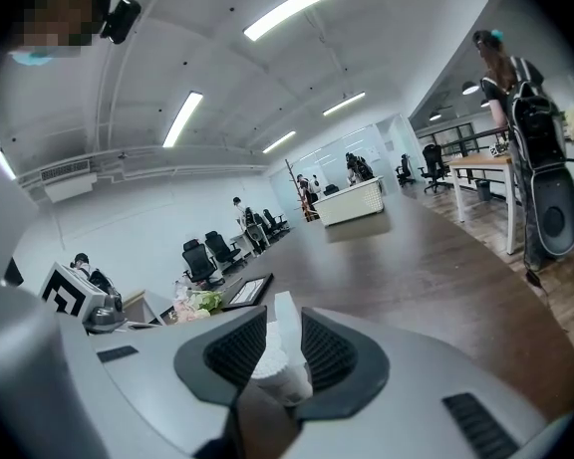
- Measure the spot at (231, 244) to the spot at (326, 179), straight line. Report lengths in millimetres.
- 3648 millimetres
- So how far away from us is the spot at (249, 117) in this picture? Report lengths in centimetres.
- 366.0 centimetres
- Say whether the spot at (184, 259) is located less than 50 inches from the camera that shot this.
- no
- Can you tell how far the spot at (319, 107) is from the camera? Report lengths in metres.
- 4.007 metres
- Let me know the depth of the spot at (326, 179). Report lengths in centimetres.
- 490.0 centimetres
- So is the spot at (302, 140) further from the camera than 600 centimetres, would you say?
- no
